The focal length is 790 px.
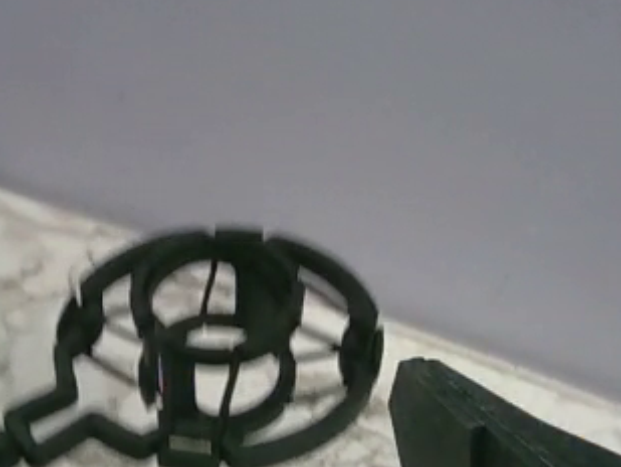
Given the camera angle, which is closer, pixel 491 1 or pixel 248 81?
pixel 491 1

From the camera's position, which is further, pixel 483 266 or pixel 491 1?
pixel 483 266

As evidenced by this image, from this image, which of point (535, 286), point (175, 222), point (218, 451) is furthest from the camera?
point (175, 222)

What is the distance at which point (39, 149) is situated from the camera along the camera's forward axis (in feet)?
2.171

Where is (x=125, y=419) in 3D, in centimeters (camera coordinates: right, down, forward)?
(-12.6, 12.7, 52.3)

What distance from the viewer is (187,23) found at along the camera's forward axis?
535 mm

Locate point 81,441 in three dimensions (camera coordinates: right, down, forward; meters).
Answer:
(-0.063, 0.057, 0.208)

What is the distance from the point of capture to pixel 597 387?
1.933ft

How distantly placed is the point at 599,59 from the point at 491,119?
2.74 inches

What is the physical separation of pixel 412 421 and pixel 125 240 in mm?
547

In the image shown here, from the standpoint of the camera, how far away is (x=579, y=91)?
18.45 inches

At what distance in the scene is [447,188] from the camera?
1.770ft

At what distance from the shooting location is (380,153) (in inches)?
21.36

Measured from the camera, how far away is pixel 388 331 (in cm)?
61.4

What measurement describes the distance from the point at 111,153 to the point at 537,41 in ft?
1.106

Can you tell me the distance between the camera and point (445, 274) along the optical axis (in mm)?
583

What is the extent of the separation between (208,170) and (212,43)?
0.351 feet
